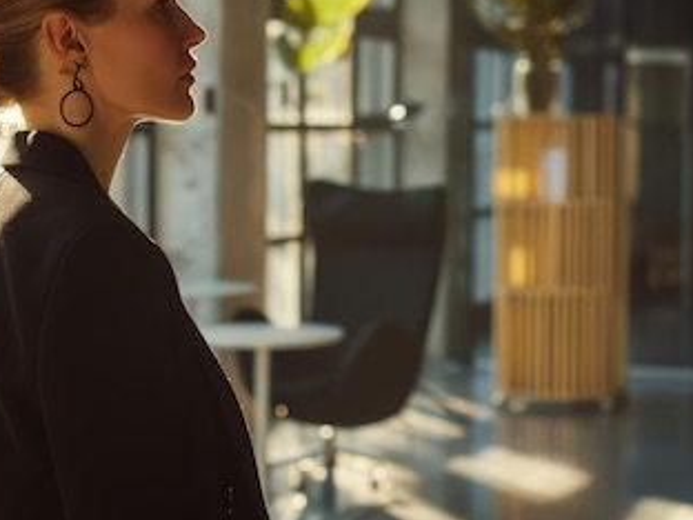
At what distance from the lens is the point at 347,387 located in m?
7.12

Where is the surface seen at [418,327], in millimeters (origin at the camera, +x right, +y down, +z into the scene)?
(290, 272, 7649)

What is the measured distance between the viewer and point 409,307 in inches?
308

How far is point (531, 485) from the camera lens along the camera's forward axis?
7.87 m

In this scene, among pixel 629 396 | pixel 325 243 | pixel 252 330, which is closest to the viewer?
pixel 252 330

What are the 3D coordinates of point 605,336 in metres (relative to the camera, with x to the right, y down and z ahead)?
(1.37, 0.41, 10.11)

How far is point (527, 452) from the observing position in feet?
28.6

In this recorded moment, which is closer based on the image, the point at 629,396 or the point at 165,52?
the point at 165,52

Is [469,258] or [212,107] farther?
[469,258]

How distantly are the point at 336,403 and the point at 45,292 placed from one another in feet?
18.3

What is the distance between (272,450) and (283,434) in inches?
17.1

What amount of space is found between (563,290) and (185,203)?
250 centimetres

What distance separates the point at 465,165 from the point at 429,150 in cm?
32

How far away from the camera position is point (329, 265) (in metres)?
8.14

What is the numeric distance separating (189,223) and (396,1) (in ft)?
10.4

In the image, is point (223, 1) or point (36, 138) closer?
point (36, 138)

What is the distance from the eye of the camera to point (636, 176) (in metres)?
11.6

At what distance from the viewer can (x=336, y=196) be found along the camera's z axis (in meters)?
8.20

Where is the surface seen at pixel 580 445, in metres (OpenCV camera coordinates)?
(1.10, 0.87, 8.97)

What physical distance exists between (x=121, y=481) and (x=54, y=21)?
44cm

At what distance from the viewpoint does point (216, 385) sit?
63.4 inches

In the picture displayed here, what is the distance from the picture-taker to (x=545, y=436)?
30.2ft

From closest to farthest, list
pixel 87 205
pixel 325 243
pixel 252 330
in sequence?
pixel 87 205 < pixel 252 330 < pixel 325 243
